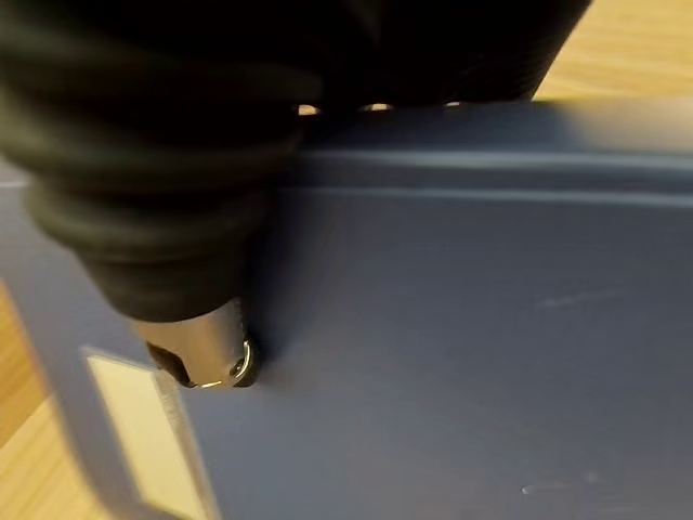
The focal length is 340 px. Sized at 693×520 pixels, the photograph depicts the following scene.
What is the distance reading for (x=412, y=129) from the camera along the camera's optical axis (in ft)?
0.257

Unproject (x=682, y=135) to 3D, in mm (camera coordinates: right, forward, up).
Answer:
(66, 62, 26)

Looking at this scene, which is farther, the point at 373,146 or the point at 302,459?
the point at 302,459

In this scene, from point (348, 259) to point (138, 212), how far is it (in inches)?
1.81

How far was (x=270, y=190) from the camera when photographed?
8.1 cm

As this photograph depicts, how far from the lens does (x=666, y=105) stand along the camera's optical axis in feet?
0.234

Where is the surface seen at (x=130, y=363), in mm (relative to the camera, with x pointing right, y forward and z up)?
(-76, 130, -33)

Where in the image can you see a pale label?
(142, 434)

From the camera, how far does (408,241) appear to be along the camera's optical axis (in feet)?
0.255

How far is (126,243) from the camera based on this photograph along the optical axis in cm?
6.8

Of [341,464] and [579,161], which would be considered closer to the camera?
[579,161]

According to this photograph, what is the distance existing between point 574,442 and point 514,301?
41mm

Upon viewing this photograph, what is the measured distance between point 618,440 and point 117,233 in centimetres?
12.1

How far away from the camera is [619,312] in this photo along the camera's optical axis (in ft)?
0.230

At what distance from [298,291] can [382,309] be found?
2.3 cm

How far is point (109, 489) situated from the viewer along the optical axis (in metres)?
0.175

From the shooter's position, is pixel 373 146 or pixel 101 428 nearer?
pixel 373 146

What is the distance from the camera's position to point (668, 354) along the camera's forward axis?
70mm
